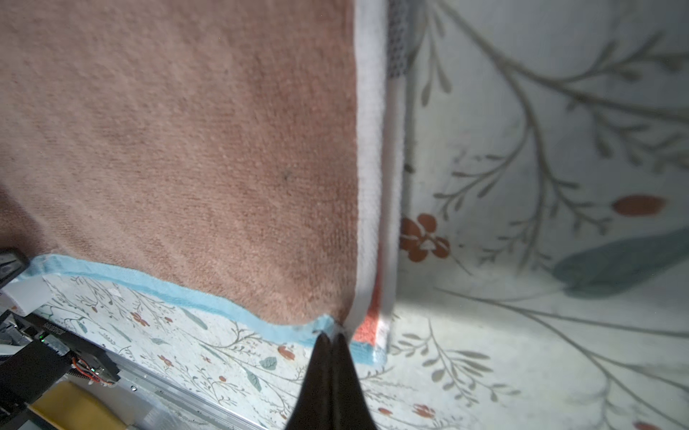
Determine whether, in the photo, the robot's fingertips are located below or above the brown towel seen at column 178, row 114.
below
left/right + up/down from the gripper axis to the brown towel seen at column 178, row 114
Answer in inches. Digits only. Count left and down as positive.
(1.8, -3.1)
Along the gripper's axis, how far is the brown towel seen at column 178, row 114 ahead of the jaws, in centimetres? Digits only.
1.9
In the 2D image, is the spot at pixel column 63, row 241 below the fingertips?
no
